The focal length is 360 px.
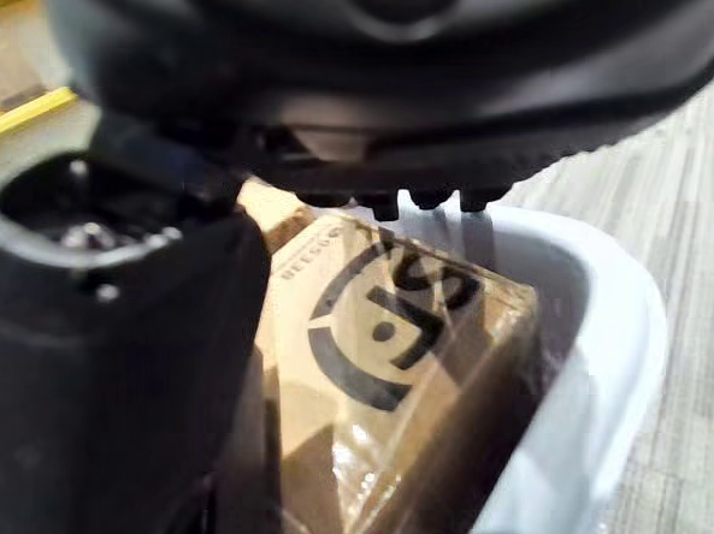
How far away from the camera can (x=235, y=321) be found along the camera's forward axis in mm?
62

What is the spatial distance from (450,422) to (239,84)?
0.10 meters

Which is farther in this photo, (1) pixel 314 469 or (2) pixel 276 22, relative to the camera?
(1) pixel 314 469

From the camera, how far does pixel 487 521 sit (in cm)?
9.6

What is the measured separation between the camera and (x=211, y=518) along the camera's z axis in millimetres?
88

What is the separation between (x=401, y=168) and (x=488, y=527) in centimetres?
9.5

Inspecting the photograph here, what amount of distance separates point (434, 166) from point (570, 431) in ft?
0.30

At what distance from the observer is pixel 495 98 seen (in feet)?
0.16

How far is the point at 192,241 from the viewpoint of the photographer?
0.05 meters

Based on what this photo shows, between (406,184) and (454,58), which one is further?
(406,184)

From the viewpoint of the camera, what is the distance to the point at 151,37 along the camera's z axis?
4.4 centimetres

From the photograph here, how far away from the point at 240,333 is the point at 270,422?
61 mm

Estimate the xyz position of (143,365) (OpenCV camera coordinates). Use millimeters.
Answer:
(-29, 14, 51)

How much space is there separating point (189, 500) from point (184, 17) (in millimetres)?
76

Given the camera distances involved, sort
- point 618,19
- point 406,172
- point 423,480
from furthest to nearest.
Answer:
point 423,480 → point 406,172 → point 618,19

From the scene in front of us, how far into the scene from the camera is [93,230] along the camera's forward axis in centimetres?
4.9

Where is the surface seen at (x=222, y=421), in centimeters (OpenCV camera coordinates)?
(-2.5, 2.8, 6.8)

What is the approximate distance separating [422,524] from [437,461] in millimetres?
20

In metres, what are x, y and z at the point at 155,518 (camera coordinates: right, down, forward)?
(-0.033, 0.041, 0.060)

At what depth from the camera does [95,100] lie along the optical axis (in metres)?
0.05

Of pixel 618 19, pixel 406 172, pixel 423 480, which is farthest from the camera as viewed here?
pixel 423 480

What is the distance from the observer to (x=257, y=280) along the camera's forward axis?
0.07 metres
